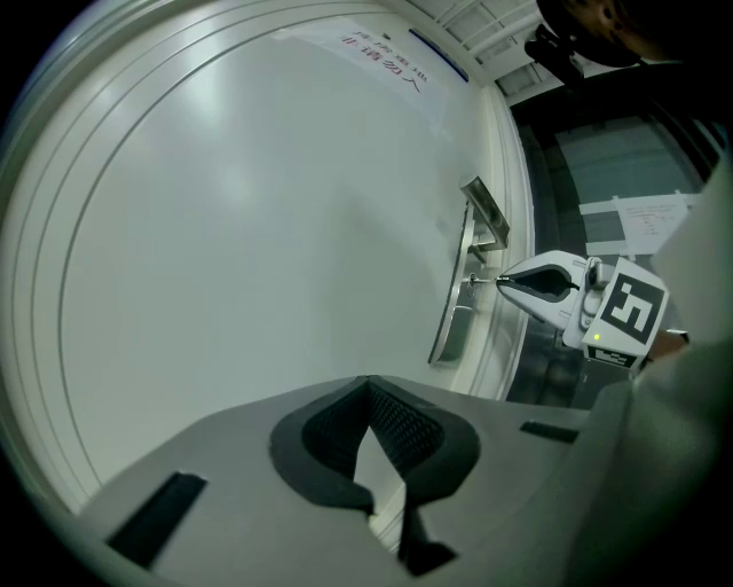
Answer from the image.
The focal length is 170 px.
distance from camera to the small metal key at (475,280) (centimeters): 24.9
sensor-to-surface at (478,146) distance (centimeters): 29.7
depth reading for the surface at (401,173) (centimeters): 18.7
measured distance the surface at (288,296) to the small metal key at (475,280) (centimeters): 26.4
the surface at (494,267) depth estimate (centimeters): 26.8
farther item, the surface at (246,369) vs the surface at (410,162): surface at (410,162)
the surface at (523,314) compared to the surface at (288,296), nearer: surface at (288,296)
